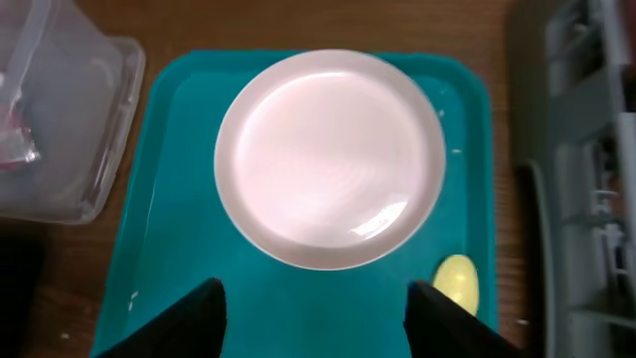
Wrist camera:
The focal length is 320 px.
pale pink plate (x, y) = 330,157
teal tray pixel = 179,229
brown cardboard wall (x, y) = not in frame
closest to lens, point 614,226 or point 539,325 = point 614,226
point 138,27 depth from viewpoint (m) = 0.341
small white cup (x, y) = not in frame
